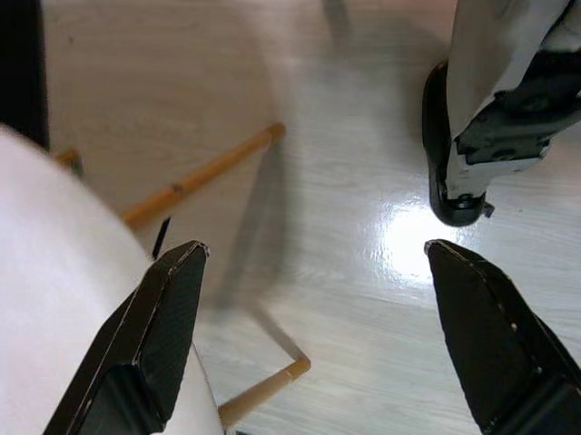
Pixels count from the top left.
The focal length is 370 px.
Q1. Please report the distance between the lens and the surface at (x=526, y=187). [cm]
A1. About 45.9 cm.

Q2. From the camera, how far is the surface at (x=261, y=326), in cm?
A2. I'd say 62.3 cm.

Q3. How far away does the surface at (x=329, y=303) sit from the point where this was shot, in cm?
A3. Roughly 57.8 cm from the viewpoint.

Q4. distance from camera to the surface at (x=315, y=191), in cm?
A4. It's about 54.2 cm away.

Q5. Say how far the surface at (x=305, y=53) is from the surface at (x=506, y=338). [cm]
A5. Around 48.5 cm.

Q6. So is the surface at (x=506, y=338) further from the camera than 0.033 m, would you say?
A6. yes

